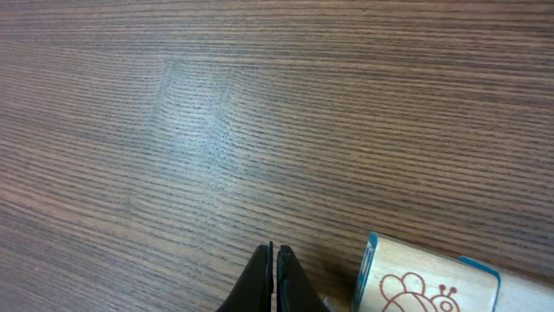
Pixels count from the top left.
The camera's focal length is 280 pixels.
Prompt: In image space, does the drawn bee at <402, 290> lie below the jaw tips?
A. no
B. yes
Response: B.

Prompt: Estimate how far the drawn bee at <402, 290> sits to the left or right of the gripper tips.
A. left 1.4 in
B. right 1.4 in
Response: B.

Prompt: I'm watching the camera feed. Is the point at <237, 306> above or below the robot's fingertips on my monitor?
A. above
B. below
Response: B.

